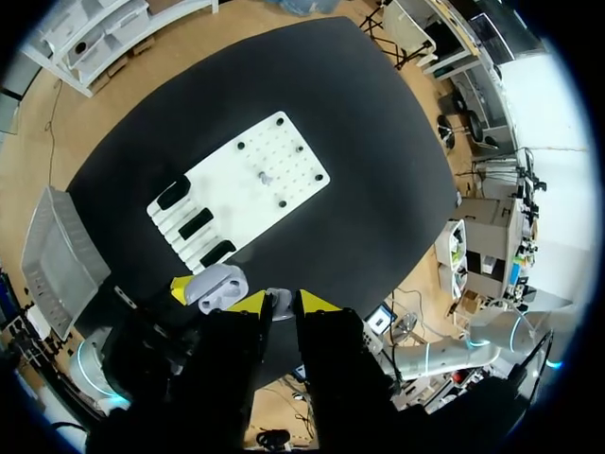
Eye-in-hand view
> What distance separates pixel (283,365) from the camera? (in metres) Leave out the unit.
0.386
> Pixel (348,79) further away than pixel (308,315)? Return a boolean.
true
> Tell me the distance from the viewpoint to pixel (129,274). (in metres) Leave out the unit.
0.286
